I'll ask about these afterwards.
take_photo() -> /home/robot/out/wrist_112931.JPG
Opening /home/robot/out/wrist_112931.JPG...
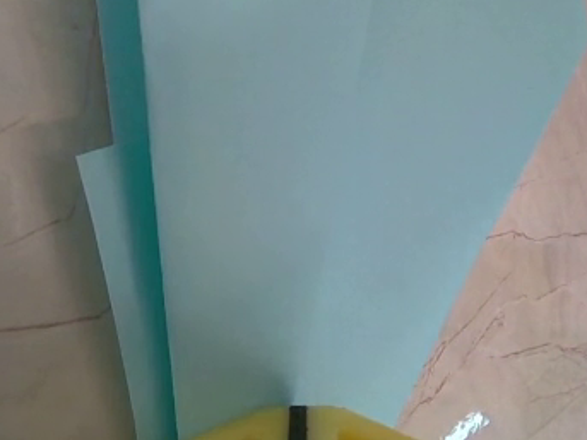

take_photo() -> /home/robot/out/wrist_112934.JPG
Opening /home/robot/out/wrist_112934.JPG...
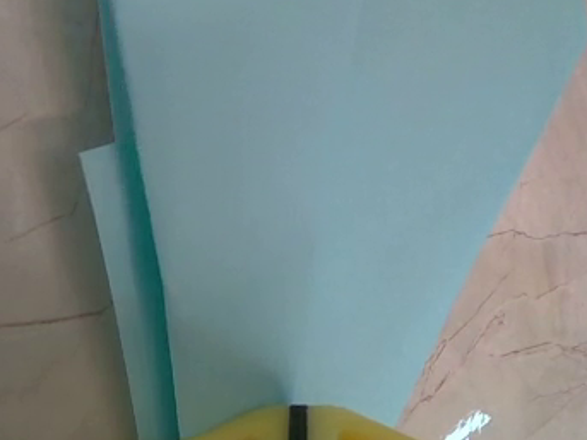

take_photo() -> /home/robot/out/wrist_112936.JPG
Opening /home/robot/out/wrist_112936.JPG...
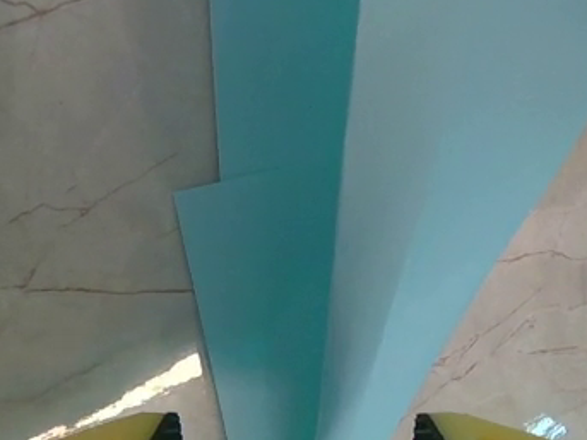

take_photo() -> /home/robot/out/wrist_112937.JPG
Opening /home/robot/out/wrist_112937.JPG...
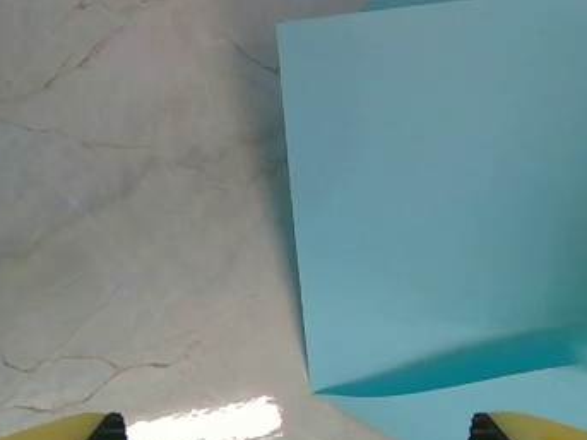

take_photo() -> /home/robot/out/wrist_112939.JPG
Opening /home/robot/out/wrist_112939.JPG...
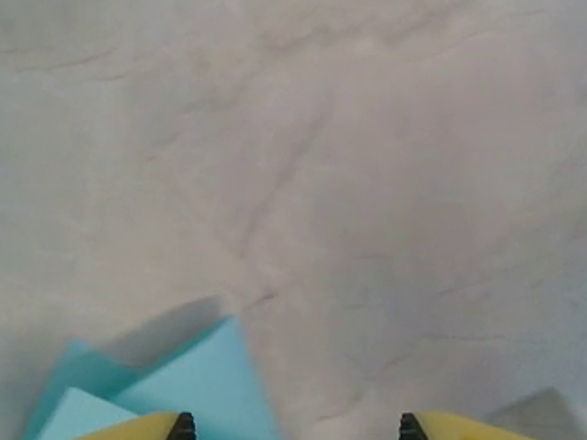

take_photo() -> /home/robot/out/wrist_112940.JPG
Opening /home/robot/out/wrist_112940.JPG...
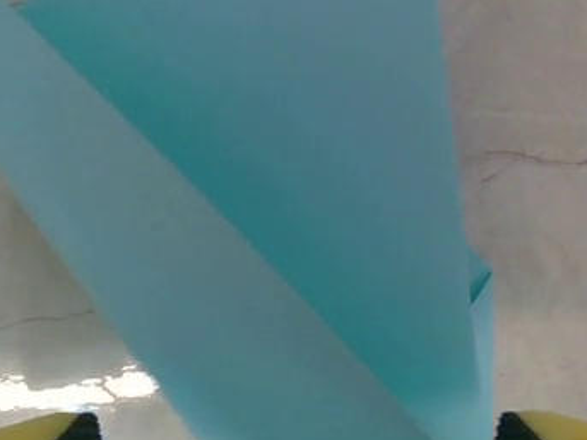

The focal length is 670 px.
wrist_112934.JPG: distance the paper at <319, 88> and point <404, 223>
2.7 cm.
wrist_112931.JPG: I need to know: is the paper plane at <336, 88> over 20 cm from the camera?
No.
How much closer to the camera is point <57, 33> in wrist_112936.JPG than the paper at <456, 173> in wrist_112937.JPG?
7.9 cm.
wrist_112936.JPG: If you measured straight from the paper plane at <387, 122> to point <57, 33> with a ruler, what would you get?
6.1 cm.
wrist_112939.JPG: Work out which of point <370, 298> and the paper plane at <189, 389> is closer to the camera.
The paper plane at <189, 389>.
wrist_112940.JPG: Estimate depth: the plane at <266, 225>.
11.1 cm.
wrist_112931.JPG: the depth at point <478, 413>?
12.8 cm.
